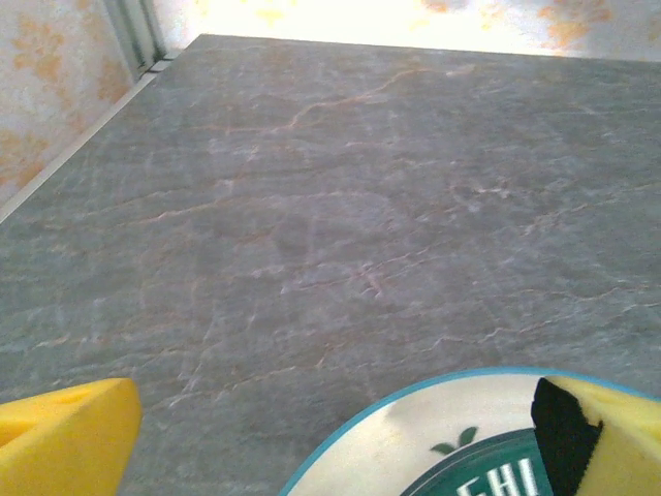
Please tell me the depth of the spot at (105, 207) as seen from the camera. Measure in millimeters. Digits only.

251

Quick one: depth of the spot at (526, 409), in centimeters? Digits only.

14.0

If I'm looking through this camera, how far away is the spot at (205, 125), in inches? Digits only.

12.3

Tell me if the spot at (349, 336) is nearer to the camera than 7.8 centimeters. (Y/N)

N.

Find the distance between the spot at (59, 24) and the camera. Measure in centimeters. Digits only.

35.4

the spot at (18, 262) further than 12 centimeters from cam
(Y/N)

Y.

